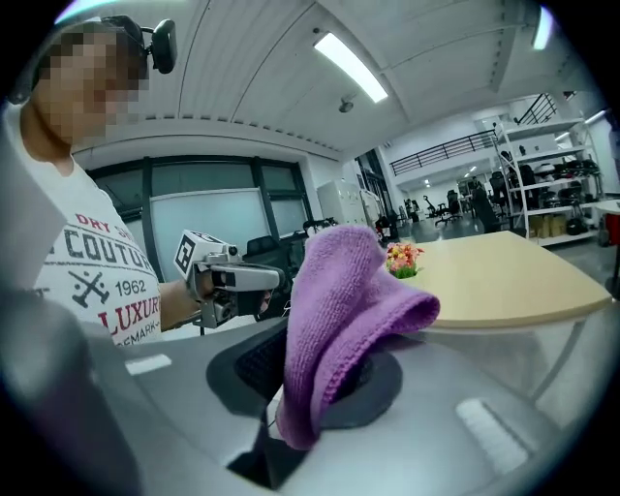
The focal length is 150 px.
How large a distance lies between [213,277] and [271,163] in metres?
2.97

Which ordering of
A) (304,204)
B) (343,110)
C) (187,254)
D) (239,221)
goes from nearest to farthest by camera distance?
(187,254) < (343,110) < (239,221) < (304,204)

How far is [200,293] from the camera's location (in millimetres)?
183

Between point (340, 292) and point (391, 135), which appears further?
point (391, 135)

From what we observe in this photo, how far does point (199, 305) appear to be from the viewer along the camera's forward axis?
19.2cm

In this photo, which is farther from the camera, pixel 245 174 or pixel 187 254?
pixel 245 174

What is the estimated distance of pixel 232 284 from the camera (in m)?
0.18

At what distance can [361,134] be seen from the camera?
2.70 m

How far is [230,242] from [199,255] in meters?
2.05

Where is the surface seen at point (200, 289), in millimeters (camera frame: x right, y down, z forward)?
(-157, 67, 184)

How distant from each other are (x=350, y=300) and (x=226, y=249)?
22.7 centimetres

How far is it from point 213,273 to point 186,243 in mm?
80

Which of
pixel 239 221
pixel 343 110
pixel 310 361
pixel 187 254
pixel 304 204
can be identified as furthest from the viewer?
pixel 304 204

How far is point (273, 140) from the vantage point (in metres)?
2.18

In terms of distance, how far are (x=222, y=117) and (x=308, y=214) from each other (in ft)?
7.45

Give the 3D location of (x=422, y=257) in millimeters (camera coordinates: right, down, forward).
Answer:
(729, 81, 774)

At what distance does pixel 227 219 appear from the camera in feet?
6.63

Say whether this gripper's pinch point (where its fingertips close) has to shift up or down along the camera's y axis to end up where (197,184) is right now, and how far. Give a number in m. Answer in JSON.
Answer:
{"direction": "up", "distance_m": 0.936}

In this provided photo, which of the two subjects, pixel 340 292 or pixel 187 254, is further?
pixel 187 254

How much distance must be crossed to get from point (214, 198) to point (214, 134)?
0.92 metres

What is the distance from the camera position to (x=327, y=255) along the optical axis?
2.92 inches

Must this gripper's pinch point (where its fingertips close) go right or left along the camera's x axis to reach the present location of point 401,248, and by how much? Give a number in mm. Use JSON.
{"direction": "right", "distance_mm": 337}

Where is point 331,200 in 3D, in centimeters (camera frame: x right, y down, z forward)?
(45.2, -79.0, 253.0)

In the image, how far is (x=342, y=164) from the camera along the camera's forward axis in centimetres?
356.6

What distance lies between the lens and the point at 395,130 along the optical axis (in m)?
2.34

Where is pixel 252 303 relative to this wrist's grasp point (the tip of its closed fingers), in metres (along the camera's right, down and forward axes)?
(-0.074, 0.036, 0.096)

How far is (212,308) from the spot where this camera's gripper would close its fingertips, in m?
0.16
